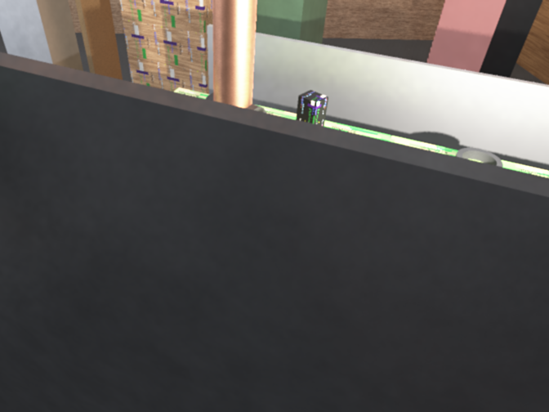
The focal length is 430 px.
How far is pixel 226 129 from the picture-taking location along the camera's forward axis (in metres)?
0.27

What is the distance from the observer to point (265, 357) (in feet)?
1.36

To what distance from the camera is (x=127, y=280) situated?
421 millimetres

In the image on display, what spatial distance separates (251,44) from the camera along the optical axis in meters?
0.70

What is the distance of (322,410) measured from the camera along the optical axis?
434 millimetres

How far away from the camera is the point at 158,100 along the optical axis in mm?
284

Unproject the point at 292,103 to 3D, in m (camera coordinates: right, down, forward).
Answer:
(0.056, -0.334, 1.414)

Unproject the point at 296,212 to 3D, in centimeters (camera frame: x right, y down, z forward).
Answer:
(1.4, 0.4, 29.3)

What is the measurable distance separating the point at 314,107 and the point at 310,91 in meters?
0.04

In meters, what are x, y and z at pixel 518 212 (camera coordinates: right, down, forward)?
(0.132, 0.004, 0.239)

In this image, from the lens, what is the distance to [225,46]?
0.69m

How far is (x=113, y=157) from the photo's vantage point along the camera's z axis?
12.78 inches

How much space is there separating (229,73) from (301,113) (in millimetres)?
192

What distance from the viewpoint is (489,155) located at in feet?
3.41
